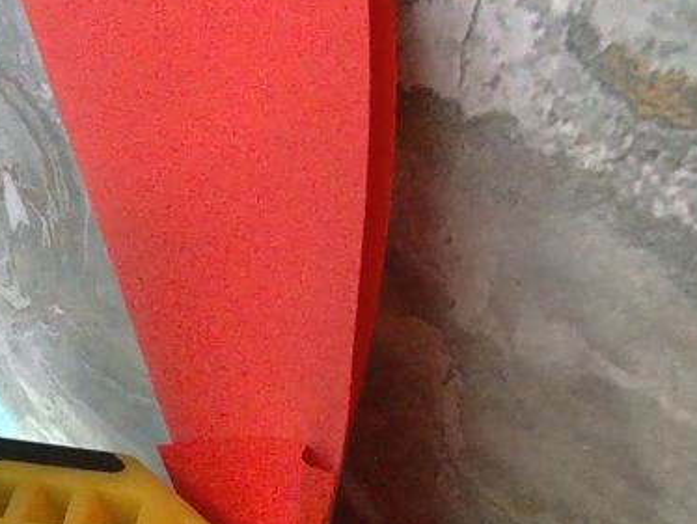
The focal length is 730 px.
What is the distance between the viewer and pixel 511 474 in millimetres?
82

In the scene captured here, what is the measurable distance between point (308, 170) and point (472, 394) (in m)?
0.034

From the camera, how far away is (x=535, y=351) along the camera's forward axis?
75 millimetres

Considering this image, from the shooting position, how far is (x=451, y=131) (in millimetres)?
77

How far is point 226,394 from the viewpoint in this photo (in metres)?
0.128

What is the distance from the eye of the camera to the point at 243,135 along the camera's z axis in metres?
0.102

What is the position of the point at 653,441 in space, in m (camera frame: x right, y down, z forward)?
(0.027, 0.016, 0.067)

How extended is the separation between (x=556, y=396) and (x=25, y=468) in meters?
0.112

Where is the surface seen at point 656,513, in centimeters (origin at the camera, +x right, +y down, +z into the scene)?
(2.8, 2.3, 6.9)

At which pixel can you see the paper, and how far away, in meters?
(235,178), 0.107 meters

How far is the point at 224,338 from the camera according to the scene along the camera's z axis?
12.2cm

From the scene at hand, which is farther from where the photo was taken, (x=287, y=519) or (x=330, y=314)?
(x=287, y=519)

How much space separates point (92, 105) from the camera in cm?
13.8

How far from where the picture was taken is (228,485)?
0.132m

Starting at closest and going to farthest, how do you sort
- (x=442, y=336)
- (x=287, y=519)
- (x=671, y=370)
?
(x=671, y=370)
(x=442, y=336)
(x=287, y=519)

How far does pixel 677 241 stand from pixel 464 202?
0.022 meters

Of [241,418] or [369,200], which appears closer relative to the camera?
[369,200]
